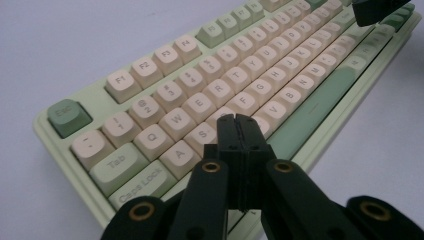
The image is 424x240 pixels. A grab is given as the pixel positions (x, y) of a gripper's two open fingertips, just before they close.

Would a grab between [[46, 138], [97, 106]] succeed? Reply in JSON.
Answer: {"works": true}

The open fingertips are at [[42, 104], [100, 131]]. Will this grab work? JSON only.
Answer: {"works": false, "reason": "blocked"}

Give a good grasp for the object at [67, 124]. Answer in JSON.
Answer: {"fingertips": [[36, 137], [100, 101]]}

